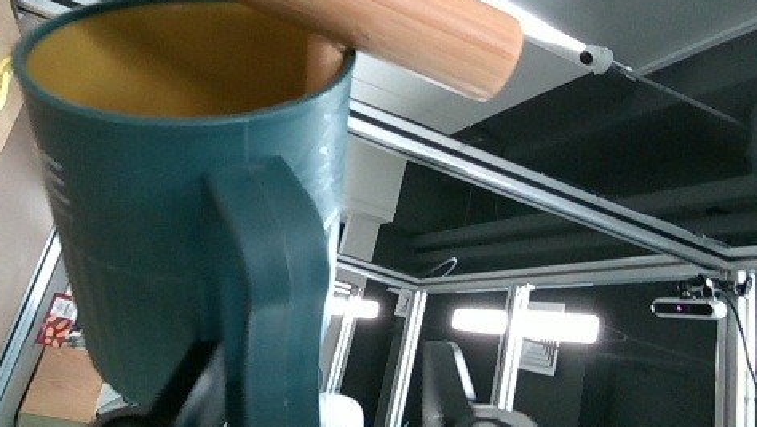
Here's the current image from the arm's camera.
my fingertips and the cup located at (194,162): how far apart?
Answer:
Around 0.072 m, I'd say.
